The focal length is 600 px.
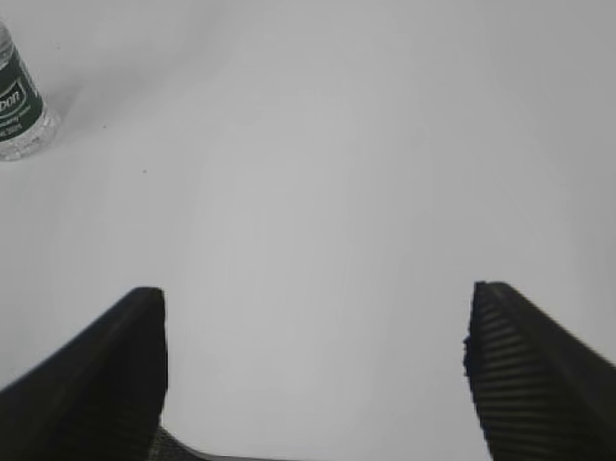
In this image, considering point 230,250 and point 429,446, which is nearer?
point 429,446

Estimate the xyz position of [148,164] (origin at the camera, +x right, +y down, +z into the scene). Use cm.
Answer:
(-11.8, -4.9, 44.9)

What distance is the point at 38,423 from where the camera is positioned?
7.6cm

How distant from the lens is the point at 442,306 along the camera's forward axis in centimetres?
38.1

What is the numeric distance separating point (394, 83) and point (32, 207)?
0.960 feet

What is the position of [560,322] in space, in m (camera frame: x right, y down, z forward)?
(0.157, 0.057, 0.375)

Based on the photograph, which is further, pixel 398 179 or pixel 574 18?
pixel 574 18

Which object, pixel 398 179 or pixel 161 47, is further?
pixel 161 47

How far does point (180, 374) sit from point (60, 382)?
284 mm

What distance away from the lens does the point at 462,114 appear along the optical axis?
475mm

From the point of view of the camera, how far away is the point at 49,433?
0.07 m

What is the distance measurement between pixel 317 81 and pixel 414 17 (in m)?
0.12

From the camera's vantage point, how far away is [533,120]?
0.47 meters

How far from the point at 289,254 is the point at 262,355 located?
71 mm

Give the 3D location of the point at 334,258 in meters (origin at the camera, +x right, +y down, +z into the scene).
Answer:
(0.018, 0.019, 0.401)

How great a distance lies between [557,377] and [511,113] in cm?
42.7

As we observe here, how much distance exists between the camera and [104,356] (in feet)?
0.30

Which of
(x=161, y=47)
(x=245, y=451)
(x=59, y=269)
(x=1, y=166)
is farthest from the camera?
(x=161, y=47)

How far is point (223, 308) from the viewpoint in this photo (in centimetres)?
38.2

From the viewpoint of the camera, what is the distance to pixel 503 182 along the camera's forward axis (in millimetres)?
436

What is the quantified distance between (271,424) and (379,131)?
0.773 ft

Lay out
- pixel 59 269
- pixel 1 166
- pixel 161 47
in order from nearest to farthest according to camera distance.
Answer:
pixel 59 269, pixel 1 166, pixel 161 47

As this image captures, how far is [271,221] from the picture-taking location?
41.8 cm
